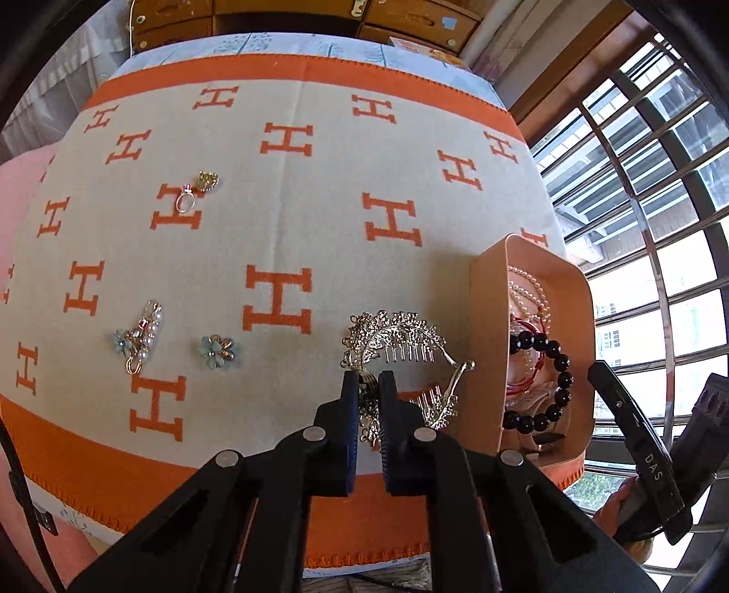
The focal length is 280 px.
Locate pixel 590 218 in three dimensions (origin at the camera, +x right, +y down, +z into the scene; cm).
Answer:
(131.8, -52.9, 115.8)

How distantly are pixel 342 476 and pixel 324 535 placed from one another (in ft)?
0.47

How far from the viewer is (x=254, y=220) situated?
18.7 cm

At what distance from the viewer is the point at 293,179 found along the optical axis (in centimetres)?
20.2

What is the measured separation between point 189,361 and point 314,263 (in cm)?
10.9

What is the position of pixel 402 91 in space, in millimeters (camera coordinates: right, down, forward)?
(49, -270, 268)

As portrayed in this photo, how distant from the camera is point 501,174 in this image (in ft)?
0.89

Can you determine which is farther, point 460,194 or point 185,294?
point 460,194

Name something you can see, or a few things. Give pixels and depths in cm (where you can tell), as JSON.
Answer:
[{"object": "gold hair comb", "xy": [401, 338], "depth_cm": 15.2}, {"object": "gold charm", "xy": [187, 201], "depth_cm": 17.6}, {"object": "H-patterned blanket", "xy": [319, 174], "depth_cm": 20.9}, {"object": "blue flower clip", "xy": [218, 351], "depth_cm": 16.1}, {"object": "pearl pin", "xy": [137, 338], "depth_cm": 14.4}, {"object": "black bead bracelet", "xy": [554, 351]}]

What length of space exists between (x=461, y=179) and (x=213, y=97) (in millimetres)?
281

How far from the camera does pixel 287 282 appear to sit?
0.18 meters

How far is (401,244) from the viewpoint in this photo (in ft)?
0.70

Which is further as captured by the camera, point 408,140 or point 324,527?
point 408,140

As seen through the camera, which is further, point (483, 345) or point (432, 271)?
point (432, 271)

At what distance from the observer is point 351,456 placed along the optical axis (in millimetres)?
71

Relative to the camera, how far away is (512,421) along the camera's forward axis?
178 millimetres

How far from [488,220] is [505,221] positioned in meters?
0.03

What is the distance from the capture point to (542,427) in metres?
0.17
